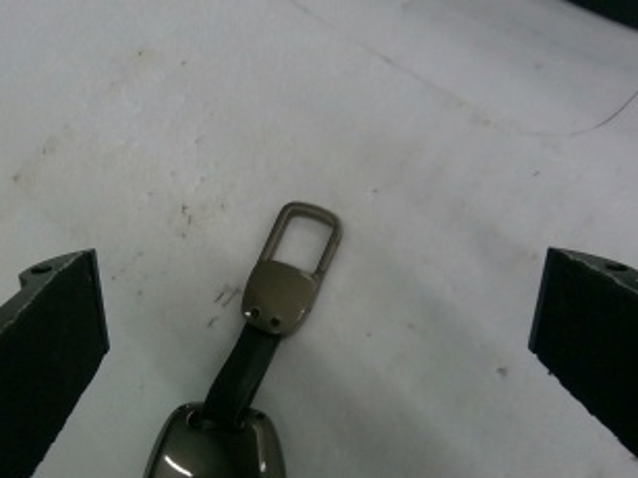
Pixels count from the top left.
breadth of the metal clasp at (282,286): 0.02 metres
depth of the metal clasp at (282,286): 0.13 metres
